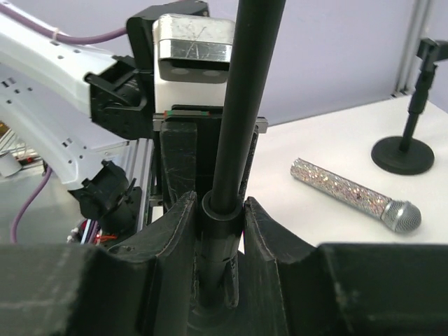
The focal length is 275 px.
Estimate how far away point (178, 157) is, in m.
0.17
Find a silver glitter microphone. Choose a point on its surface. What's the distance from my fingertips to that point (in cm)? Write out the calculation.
Where the fingertips would meet: pixel (219, 200), depth: about 14.9 cm
Silver glitter microphone: pixel (353, 192), depth: about 46.5 cm
Ahead = object depth - fingertip depth = 46.5 - 14.9 = 31.6 cm
Right of the fingertips: about 22.2 cm
Down from the fingertips: about 2.5 cm
Straight-line distance = sqrt(ahead^2 + right^2 + down^2) = sqrt(31.6^2 + 22.2^2 + 2.5^2) = 38.7 cm
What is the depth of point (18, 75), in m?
0.37
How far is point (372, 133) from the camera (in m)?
0.62
